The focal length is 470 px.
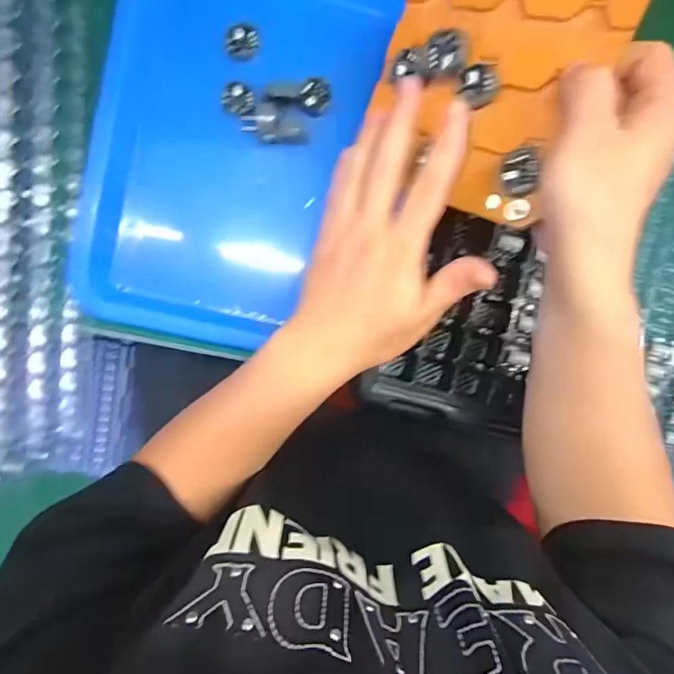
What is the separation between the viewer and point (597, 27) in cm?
29.1

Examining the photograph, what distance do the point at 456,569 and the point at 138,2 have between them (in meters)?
0.46

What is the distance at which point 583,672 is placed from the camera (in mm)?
246

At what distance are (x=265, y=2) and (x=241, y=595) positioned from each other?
438 mm

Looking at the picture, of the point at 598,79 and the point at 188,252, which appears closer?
the point at 598,79

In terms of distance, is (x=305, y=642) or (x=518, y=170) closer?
(x=305, y=642)

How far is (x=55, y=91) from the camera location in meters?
0.34

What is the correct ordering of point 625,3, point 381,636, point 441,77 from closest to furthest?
point 381,636 → point 625,3 → point 441,77

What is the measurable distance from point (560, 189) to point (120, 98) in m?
0.33

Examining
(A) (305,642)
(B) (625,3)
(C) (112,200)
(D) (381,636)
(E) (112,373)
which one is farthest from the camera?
(E) (112,373)

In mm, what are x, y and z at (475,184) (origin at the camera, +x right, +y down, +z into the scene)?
(92, -102, 321)

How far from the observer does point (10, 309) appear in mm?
299

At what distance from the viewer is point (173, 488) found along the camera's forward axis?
33.1 centimetres

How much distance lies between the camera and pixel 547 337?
1.086ft

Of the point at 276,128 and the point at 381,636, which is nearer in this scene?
the point at 381,636

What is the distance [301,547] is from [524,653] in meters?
0.13

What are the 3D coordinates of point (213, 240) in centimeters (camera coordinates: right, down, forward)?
(-11.4, -8.8, 42.8)

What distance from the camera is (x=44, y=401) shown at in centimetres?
34.5

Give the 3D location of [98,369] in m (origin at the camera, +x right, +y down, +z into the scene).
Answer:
(-0.453, 0.061, 0.864)

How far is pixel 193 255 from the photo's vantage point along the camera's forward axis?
0.42 meters

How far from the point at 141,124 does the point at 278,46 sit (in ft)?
0.44

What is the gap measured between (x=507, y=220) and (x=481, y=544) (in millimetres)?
236

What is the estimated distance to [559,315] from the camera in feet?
1.04
